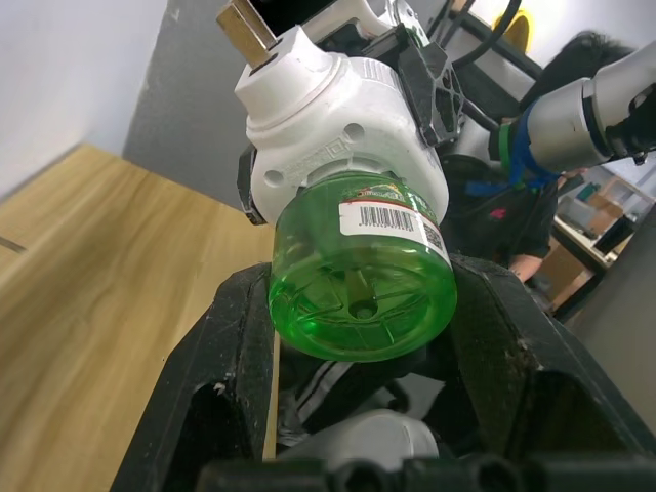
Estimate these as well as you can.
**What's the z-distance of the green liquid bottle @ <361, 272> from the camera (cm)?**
That's 8.8 cm.

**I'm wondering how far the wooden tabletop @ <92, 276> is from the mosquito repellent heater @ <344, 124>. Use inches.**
I get 14.2 in.

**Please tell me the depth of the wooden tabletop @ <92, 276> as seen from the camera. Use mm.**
Approximately 384 mm.

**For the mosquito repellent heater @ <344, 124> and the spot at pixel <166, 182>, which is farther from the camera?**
The spot at pixel <166, 182> is further away.

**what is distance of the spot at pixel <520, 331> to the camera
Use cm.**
Maybe 6.6 cm.

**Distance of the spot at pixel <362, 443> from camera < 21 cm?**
no

